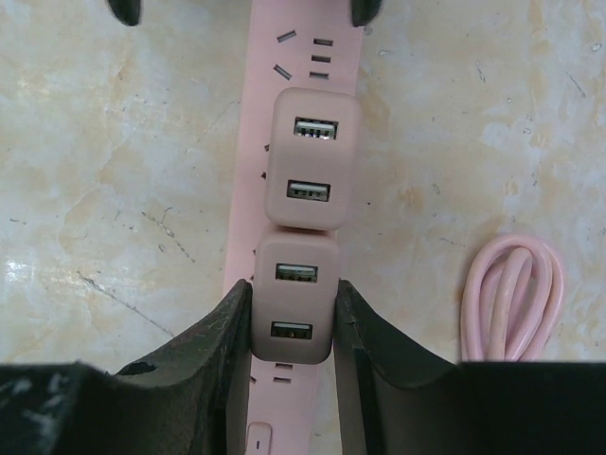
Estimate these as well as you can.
### does the camera sit more than 3 centimetres from the spot at pixel [378, 372]
a) No b) Yes
b)

### What distance separates the spot at pixel [399, 85] from the camera?
a) 19.8 centimetres b) 9.6 centimetres
a)

### What depth would a depth sensor at the camera report for the spot at pixel [341, 194]?
a) 25.8 centimetres b) 12.0 centimetres c) 5.6 centimetres d) 2.6 centimetres
b)

### Which is closer to the camera if you compare the spot at pixel [259, 22] and the spot at pixel [193, 181]?
a) the spot at pixel [193, 181] b) the spot at pixel [259, 22]
b)

